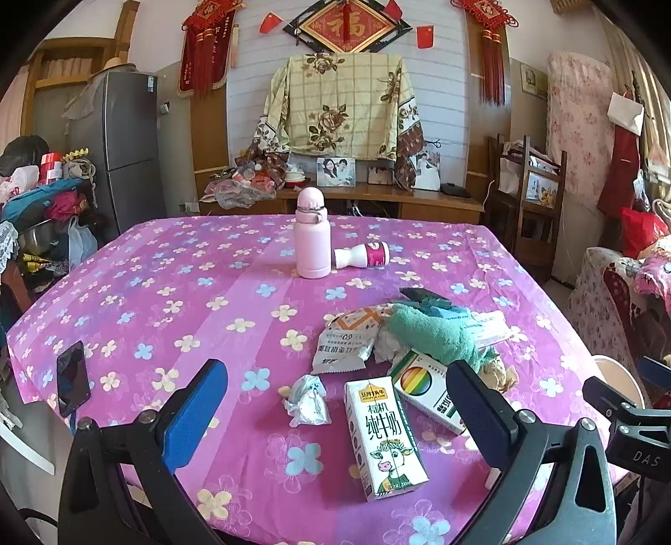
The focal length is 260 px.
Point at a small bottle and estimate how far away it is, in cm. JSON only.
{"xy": [310, 229], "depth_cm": 44.1}
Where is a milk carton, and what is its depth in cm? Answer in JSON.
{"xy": [390, 466], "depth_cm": 16.6}
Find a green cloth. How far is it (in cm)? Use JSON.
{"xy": [443, 339], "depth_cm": 24.4}
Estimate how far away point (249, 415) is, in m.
0.244
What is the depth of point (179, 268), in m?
0.540
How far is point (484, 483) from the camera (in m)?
0.162
